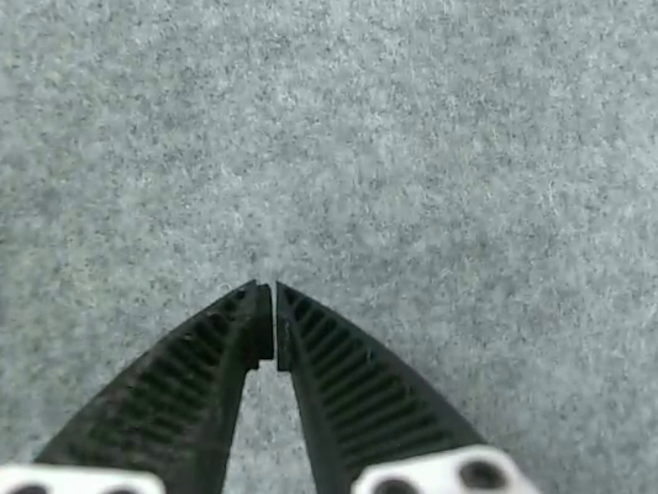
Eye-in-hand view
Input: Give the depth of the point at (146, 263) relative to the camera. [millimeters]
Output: 159 millimeters
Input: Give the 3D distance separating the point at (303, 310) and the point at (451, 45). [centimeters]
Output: 10.9 centimeters
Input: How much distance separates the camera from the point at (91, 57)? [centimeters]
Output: 16.4 centimeters
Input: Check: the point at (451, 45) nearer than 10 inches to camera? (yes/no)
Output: Yes
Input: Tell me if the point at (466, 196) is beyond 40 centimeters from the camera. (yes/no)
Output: No
